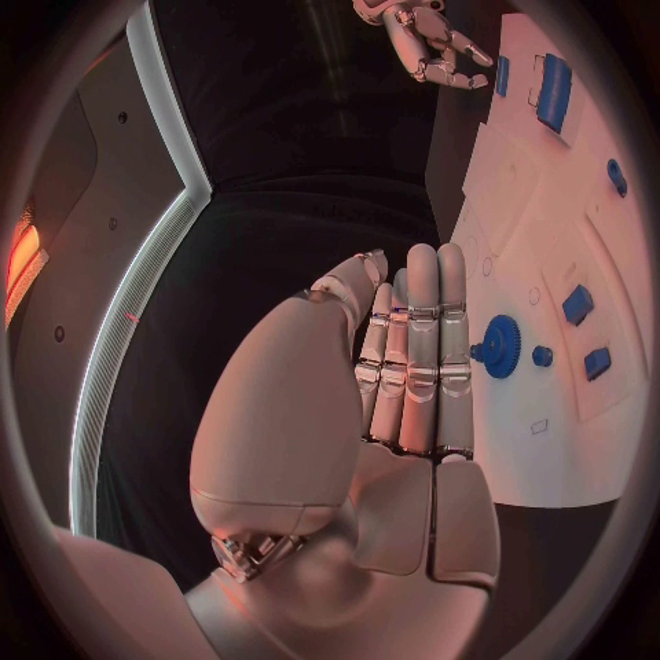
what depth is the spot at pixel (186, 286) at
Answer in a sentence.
The image puts the spot at pixel (186, 286) at a depth of 84.0 cm.
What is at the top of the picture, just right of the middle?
Another robotic hand
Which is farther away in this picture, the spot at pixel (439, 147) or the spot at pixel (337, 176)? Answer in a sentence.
Between the spot at pixel (439, 147) and the spot at pixel (337, 176), the more distant from the lens is the spot at pixel (337, 176).
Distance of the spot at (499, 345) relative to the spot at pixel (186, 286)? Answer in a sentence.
The distance of the spot at pixel (186, 286) from the spot at (499, 345) is about 122.4 cm.
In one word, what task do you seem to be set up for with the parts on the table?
Assembly
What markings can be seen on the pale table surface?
Thin drawn outlines of shapes
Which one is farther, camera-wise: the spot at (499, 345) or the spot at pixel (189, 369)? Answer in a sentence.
Measured from the camera, the farther of the spot at (499, 345) and the spot at pixel (189, 369) is the spot at pixel (189, 369).
